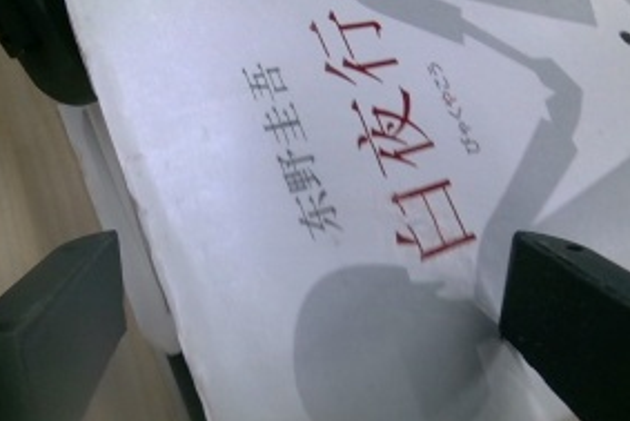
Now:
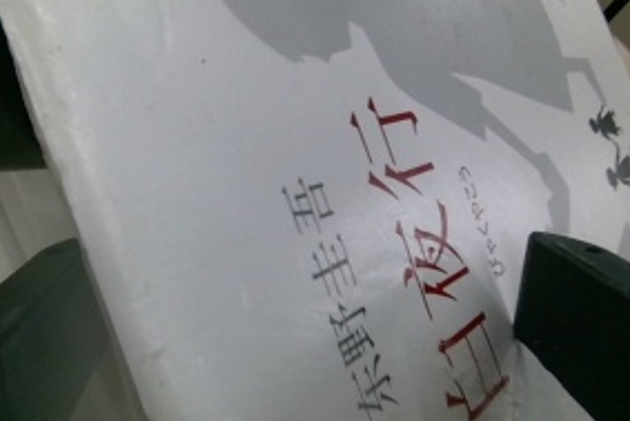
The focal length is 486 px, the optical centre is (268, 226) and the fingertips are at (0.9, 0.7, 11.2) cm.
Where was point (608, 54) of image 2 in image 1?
out of view
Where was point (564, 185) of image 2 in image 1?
[574, 87]
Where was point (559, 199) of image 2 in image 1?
[565, 98]
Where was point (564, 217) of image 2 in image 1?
[570, 115]
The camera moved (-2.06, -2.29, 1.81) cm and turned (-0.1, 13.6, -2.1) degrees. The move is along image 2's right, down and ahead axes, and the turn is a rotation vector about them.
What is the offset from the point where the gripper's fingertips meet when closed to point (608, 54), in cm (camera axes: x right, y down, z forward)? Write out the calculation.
In image 1: out of view, so can't triangulate
Depth by eye ≈ 14.9 cm
Right of the camera ≈ 10.6 cm
Down from the camera ≈ -5.3 cm
From the fingertips = (right, down, depth) − fingertips = (10.6, -5.3, 14.9) − (0.9, 0.7, 11.2) = (9.7, -6.0, 3.7) cm
Between the fingers? no
